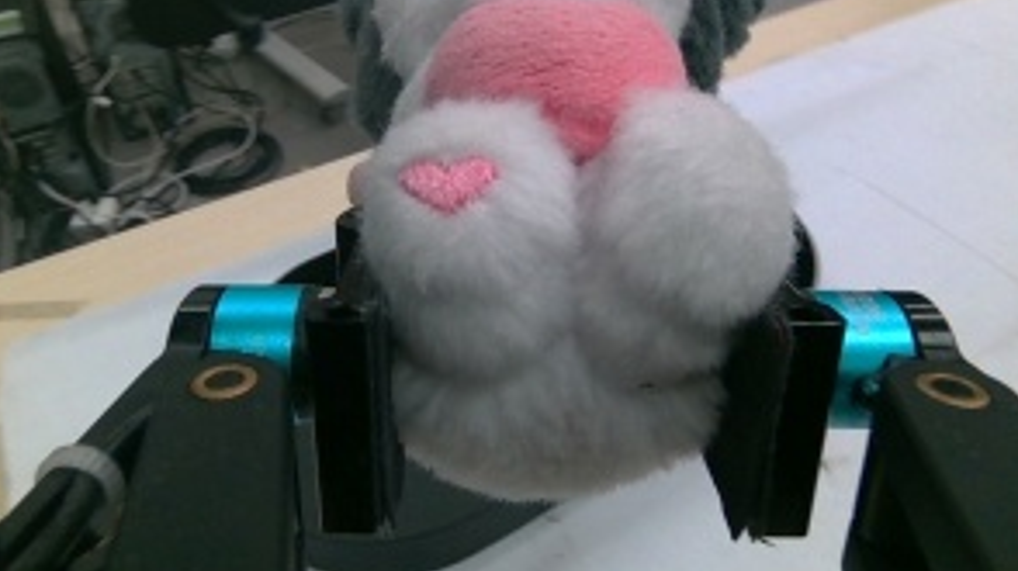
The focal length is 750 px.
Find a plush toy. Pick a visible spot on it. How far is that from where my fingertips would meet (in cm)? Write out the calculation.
Where the fingertips would meet: pixel (532, 271), depth ≈ 11.4 cm
Plush toy: pixel (573, 188), depth ≈ 7.8 cm
Ahead = object depth - fingertip depth = 7.8 - 11.4 = -3.6 cm
Right of the fingertips ≈ 0.1 cm
Down from the fingertips ≈ -1.1 cm
Straight-line distance = √(ahead² + right² + down²) = √((-3.6)² + 0.1² + (-1.1)²) = 3.8 cm
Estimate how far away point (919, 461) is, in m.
0.06
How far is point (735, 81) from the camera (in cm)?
53.5
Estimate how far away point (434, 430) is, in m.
0.08
